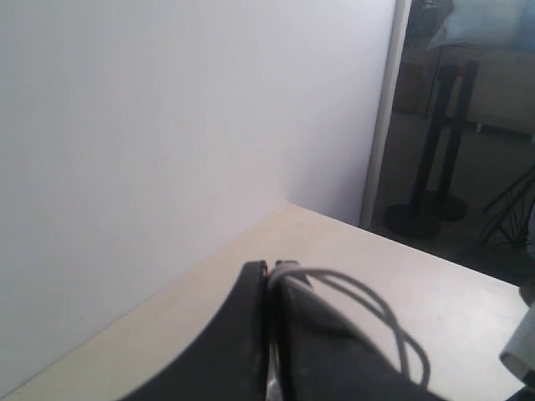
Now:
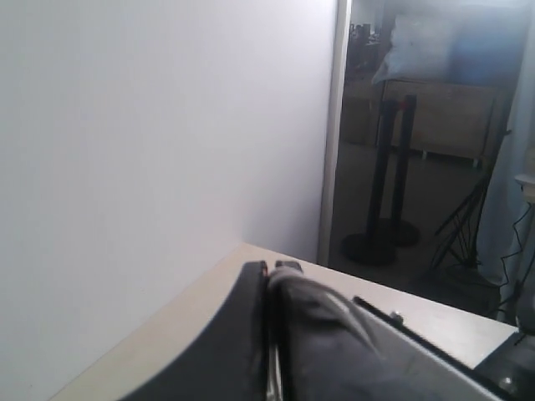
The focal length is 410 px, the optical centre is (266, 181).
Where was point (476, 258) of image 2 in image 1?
[526, 238]
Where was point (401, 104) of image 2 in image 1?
[461, 69]
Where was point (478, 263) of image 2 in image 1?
[528, 243]
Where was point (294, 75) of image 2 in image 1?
[351, 32]
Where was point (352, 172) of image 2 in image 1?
[399, 142]
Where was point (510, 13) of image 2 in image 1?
out of view
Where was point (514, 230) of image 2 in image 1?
out of view
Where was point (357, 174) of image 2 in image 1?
[404, 144]
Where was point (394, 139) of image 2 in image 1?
[449, 108]
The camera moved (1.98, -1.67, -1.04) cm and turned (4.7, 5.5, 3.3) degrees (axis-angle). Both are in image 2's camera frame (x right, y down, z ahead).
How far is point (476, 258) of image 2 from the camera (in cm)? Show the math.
In image 1: (526, 238)
Lens distortion: small
Without the rotation = (526, 238) rotated by (-4.7, -5.5, -3.3) degrees = (480, 255)
Shift in x = 480 - 476 = 4 px, too small to triangulate
Depth by eye: about 220.8 cm
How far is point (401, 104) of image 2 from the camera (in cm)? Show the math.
In image 1: (461, 69)
Lens distortion: small
Without the rotation = (461, 69) rotated by (-4.7, -5.5, -3.3) degrees = (406, 99)
Shift in x = 406 - 401 = 5 px, too small to triangulate
Depth by eye: about 249.2 cm
